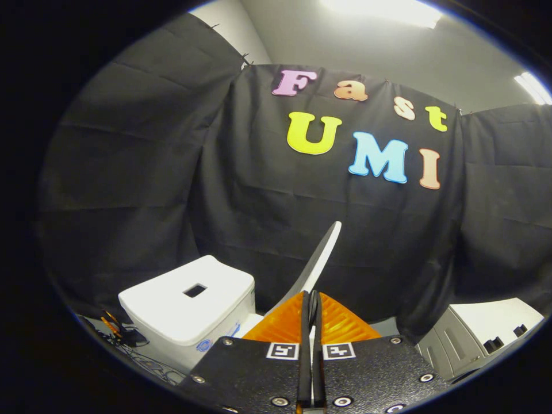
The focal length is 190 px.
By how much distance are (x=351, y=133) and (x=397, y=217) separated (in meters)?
0.646

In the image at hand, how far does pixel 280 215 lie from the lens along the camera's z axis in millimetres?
1026

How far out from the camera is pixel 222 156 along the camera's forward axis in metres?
1.068

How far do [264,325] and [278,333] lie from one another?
1.2cm

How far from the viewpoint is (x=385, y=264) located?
2.986 ft

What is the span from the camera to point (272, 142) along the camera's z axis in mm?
1052

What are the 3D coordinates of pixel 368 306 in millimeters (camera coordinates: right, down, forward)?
(553, 725, 927)

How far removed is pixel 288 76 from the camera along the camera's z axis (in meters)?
1.124

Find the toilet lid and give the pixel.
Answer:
[318,259]

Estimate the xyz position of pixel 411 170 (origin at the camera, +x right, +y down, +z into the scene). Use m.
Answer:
(0.798, -0.268, 0.898)

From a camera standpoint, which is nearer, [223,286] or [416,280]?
[223,286]

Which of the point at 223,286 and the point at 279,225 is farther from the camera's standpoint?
the point at 279,225

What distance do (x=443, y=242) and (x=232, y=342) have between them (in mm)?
1303

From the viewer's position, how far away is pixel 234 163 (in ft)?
3.450

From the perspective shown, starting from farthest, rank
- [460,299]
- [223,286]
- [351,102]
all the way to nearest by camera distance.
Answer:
[351,102] > [460,299] > [223,286]

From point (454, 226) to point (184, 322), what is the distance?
4.449ft

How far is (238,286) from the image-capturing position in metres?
0.416

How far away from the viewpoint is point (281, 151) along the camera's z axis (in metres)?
1.050

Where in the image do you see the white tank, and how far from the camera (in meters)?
[183,305], 0.289 meters
